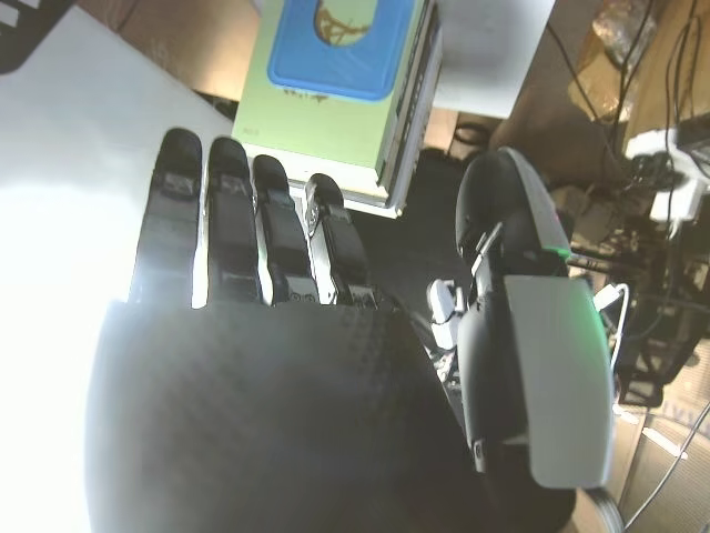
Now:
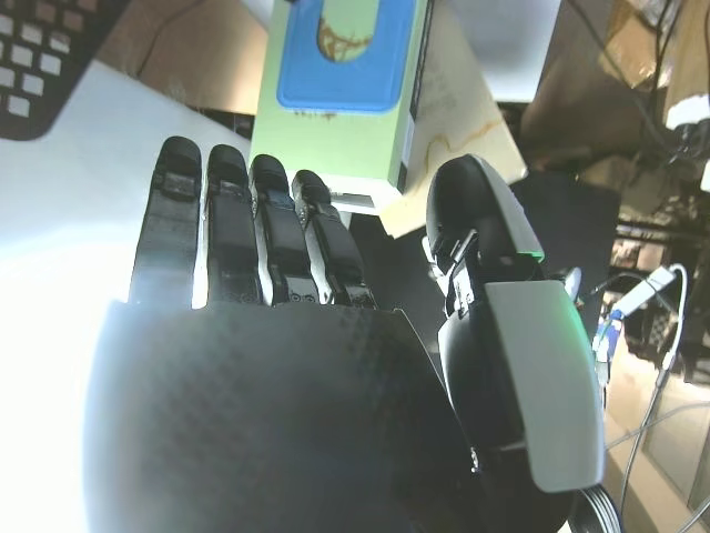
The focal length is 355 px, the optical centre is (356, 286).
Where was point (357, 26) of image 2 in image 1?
[356, 13]
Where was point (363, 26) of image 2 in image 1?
[362, 14]
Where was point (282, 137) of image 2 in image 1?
[269, 114]
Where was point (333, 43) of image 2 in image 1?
[330, 27]
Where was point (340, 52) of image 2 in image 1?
[336, 36]
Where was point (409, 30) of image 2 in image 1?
[407, 25]
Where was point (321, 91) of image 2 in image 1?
[314, 72]
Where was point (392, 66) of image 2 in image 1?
[387, 57]
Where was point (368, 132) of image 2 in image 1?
[358, 119]
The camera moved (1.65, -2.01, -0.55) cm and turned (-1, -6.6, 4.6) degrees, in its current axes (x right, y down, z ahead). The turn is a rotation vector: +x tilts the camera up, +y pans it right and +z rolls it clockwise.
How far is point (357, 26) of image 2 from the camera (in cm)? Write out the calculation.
Same point in image 1: (356, 13)
Lens distortion: too large to triangulate
Depth by eye ≈ 34.5 cm
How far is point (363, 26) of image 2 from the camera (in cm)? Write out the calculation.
Same point in image 1: (362, 14)
Lens distortion: too large to triangulate
Depth by eye ≈ 34.3 cm
